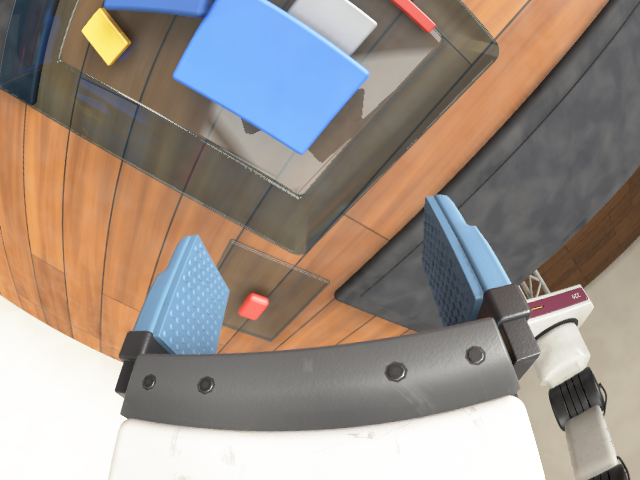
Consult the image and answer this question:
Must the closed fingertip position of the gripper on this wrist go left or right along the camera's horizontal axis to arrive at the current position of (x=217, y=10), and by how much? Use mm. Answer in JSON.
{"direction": "left", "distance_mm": 71}

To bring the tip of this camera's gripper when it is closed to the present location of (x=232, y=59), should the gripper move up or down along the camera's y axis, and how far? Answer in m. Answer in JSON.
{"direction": "up", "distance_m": 0.138}

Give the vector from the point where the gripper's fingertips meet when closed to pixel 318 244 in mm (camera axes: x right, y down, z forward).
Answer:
(0, 1, 225)

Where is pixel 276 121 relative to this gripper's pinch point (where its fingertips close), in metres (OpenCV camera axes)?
(-0.032, -0.098, 0.095)

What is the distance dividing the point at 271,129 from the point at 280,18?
89mm

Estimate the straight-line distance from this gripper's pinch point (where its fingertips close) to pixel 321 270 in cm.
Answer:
25.6

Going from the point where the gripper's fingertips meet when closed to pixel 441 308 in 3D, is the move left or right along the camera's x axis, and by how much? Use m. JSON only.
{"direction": "right", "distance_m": 0.049}

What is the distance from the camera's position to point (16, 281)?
0.410 metres

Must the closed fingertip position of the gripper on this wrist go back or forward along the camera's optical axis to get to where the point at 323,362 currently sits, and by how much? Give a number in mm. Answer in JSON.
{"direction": "back", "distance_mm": 68}

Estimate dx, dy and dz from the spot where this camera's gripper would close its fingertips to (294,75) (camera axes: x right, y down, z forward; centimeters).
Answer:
(-1.7, -12.6, 7.1)

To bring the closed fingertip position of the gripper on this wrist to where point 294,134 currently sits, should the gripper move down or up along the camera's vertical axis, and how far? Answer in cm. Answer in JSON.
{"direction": "up", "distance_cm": 8.9}

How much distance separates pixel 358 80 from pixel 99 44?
0.228 meters

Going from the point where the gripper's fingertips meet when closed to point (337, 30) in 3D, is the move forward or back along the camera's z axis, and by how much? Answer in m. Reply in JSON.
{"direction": "forward", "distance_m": 0.056}

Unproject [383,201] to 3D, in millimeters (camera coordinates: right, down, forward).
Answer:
(68, -41, 318)

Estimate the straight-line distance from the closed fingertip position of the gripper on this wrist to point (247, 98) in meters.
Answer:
0.150

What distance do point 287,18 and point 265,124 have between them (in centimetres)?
8.6

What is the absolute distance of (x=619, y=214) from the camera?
1.278m

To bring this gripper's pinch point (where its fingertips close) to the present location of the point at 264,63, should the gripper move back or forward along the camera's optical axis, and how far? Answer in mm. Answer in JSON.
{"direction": "forward", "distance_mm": 64}

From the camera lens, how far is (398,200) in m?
0.318

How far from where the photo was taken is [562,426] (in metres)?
0.536
